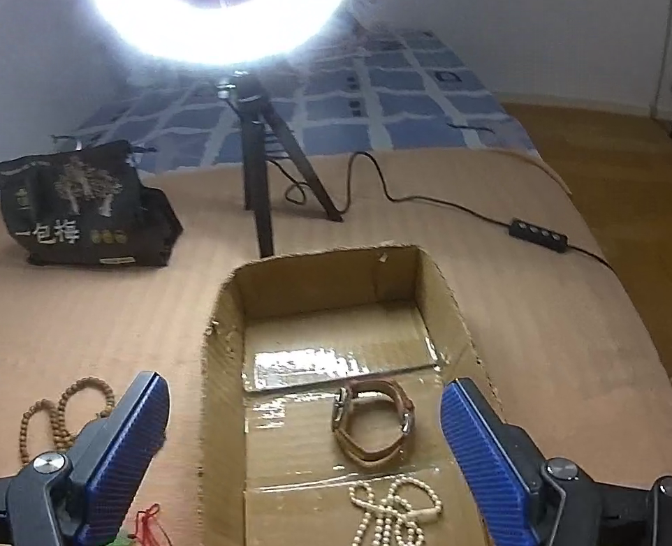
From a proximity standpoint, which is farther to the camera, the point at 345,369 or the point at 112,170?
the point at 112,170

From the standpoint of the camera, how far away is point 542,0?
1.297 m

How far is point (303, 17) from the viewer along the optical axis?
12.00 inches

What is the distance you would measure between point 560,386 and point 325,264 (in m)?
0.224

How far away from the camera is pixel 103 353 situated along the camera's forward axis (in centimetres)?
36.2

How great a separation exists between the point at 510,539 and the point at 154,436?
0.087 m

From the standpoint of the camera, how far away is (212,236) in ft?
1.612

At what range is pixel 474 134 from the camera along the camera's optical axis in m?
0.672

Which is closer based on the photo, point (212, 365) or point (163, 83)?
point (212, 365)

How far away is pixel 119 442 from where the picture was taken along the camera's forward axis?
0.260ft

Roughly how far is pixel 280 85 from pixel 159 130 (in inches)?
12.31

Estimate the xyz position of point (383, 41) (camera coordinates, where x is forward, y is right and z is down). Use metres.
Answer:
(1.227, 0.163, -0.736)

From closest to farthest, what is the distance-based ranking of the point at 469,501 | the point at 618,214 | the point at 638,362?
the point at 469,501 < the point at 638,362 < the point at 618,214

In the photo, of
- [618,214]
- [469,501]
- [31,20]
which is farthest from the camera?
[618,214]

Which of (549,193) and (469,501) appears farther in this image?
(549,193)

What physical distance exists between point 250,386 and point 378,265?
0.145 metres

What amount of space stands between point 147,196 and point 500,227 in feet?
1.285

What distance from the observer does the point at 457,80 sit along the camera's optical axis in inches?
35.92

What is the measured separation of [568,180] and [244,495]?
1274 mm

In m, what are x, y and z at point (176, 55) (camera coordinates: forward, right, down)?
(0.333, -0.141, -0.197)

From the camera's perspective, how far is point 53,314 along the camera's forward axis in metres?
0.404

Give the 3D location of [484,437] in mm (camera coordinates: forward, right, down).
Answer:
(90, 35, 38)

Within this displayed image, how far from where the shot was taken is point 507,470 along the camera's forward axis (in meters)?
0.078
